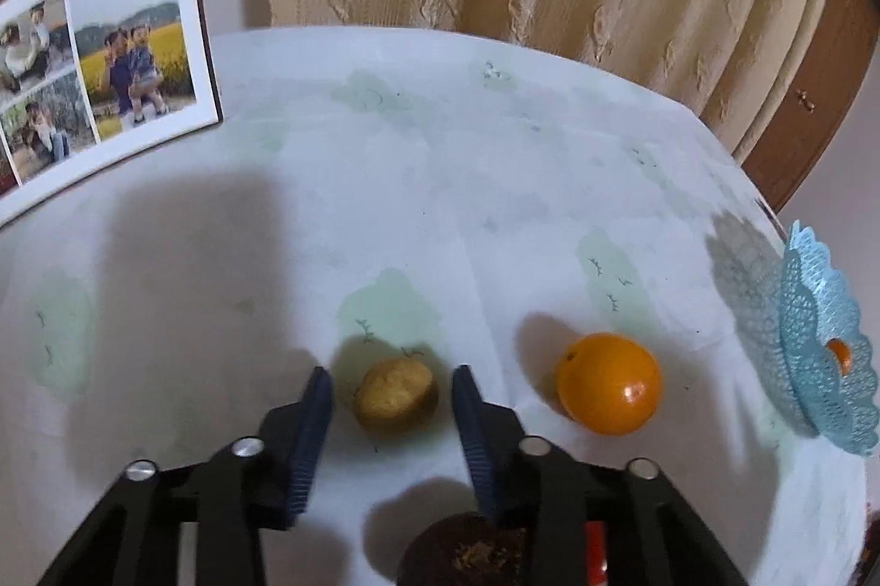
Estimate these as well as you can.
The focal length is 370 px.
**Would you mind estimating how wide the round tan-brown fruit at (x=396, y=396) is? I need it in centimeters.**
Around 2.6 cm across.

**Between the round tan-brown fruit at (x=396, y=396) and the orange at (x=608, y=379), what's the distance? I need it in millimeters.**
Best guess: 71 mm.

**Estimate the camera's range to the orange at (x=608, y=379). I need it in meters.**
The depth is 0.107 m.

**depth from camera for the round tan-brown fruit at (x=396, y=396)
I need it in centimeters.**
10.6 cm.

